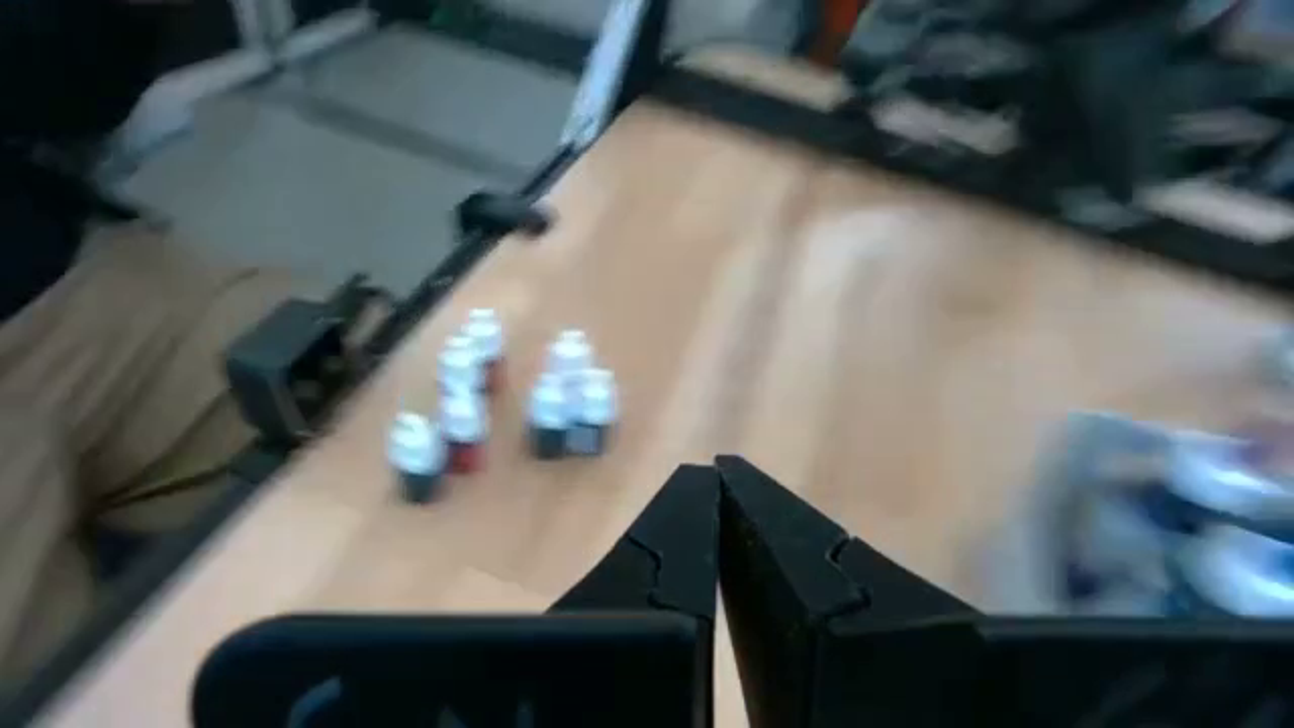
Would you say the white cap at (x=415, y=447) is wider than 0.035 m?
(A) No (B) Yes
A
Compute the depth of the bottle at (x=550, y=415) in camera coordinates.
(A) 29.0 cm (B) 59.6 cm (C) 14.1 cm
A
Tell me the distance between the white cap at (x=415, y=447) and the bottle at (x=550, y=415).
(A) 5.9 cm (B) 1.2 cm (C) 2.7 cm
A
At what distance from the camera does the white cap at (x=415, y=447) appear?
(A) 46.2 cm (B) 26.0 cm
B
